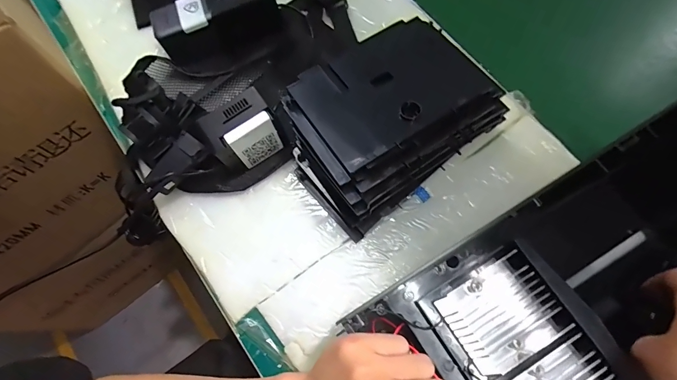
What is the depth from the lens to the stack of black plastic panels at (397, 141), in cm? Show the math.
Opposite edges: (303, 184), (463, 53)
Physical size parallel to the image plane ≈ 22.6 cm
Apparent size = sqrt((463 - 303)^2 + (184 - 53)^2) = 207 px
Focal length ≈ 350 px
Distance from the camera = focal length * physical size / apparent size = 350 * 22.6 / 207 = 38.2 cm
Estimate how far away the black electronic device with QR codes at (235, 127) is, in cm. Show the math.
Opposite edges: (226, 103), (262, 162)
Physical size parallel to the image plane ≈ 7.8 cm
Apparent size = sqrt((262 - 226)^2 + (162 - 103)^2) = 69 px
Distance from the camera = focal length * physical size / apparent size = 350 * 7.8 / 69 = 39.6 cm
